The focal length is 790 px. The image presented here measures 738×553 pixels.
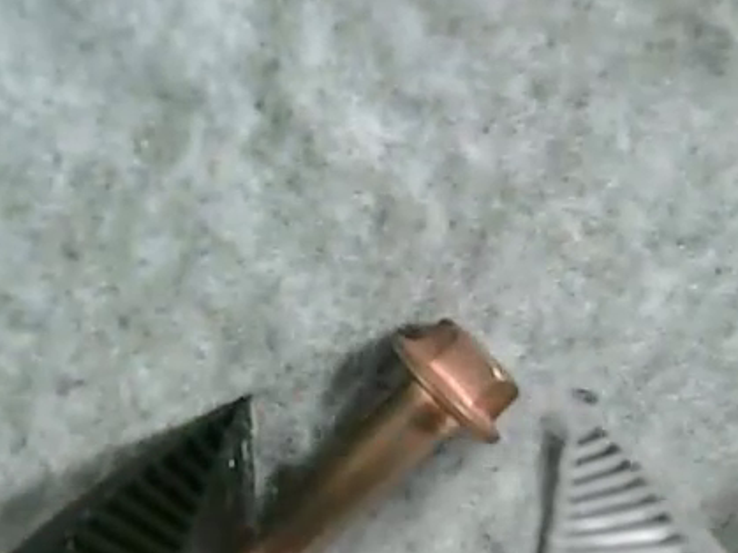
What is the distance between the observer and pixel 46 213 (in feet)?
0.29

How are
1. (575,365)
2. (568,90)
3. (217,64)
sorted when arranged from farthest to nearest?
(575,365) → (568,90) → (217,64)

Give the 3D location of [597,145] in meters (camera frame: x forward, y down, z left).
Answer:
(0.118, -0.019, -0.033)

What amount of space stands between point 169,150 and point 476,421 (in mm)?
53

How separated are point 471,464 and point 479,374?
0.108 ft

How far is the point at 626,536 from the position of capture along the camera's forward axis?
91mm

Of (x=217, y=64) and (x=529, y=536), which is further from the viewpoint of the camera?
(x=529, y=536)

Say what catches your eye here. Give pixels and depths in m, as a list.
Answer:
- copper bolt (372, 460): 0.113 m

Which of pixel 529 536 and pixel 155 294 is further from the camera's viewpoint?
pixel 529 536

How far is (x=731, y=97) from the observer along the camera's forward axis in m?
0.12

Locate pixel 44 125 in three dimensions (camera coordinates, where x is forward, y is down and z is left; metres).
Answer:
(0.085, -0.017, 0.036)

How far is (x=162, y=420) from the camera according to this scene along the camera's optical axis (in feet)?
0.35

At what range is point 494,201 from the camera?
11.5cm

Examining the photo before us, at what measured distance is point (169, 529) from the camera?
94 mm

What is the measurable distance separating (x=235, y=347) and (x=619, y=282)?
0.06 meters

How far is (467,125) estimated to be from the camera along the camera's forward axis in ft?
0.35

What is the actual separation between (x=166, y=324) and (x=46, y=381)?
17 millimetres

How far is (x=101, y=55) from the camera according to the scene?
84 mm
